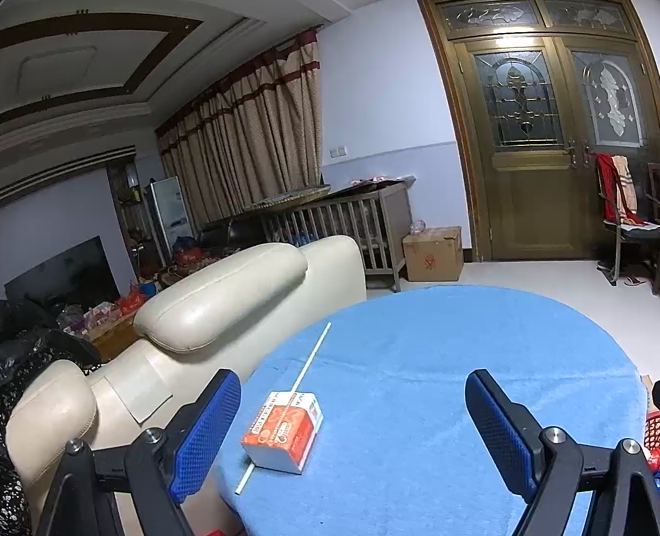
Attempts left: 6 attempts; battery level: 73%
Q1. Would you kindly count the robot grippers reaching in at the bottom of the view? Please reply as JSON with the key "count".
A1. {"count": 2}

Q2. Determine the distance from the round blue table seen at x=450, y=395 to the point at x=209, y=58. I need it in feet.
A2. 12.6

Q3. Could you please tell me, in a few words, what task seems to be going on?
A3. Handling a small box and a thin stick

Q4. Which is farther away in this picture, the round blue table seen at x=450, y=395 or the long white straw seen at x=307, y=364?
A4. long white straw

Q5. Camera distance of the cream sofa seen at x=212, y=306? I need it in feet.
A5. 2.1

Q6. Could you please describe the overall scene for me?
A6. This is a living room with a cream sofa beside a round table covered in blue cloth, on which an orange and white box rests with a thin pale stick. Two dark gripper parts with blue pads reach in from the bottom. Behind them are patterned curtains, a slatted crib-like frame, a cardboard box and a brown double door with decorative glass.

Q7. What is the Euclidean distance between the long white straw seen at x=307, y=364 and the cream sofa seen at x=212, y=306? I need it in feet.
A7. 0.9

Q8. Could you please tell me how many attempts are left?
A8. 6 attempts

